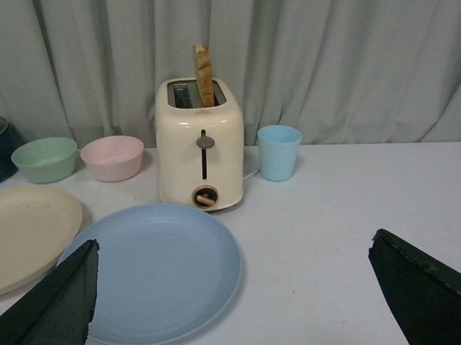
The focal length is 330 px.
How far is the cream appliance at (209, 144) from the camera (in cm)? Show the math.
Real size ~ 12.3 cm
Endpoints: (156, 144), (243, 144)
Apparent size = 243 - 156 = 87 px
Depth = focal length * real size / apparent size = 330 * 12.3 / 87 = 46.7 cm
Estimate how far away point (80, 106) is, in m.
0.654
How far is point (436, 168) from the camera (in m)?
0.624
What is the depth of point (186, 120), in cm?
44.9
